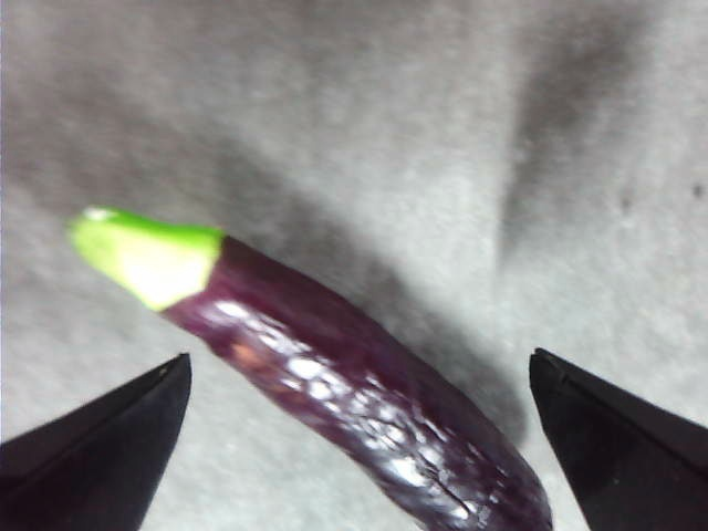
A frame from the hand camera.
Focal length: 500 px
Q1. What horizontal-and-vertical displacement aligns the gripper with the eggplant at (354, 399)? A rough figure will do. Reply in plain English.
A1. About 2 millimetres left and 9 millimetres down.

